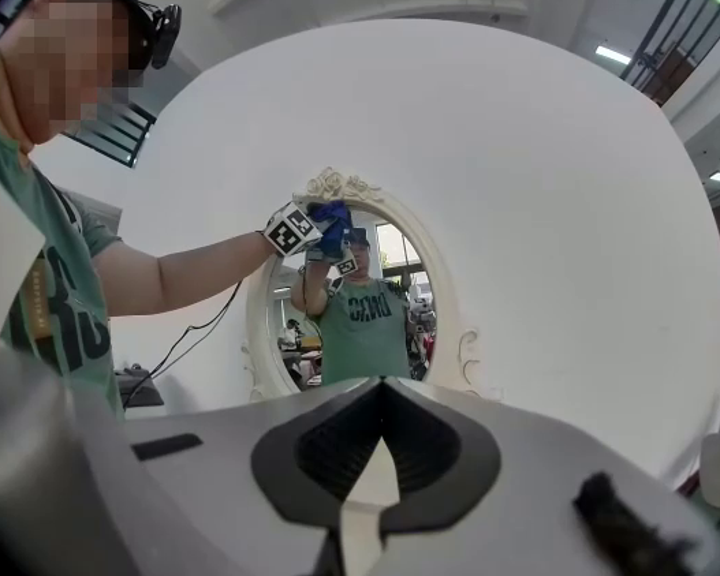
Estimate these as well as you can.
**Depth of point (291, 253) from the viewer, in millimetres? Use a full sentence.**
In camera coordinates, point (291, 253) has a depth of 398 mm.

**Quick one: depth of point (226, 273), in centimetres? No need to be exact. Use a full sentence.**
The range from the camera to point (226, 273) is 37 cm.

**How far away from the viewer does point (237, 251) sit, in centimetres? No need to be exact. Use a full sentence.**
The distance from the camera to point (237, 251) is 38 cm.

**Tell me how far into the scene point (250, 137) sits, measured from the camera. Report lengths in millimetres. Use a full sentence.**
Point (250, 137) is at a depth of 594 mm.

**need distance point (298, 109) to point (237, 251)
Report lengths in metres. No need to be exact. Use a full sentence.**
Taking depth into account, point (298, 109) and point (237, 251) are 0.55 m apart.

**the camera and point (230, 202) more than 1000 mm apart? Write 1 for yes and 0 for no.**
0

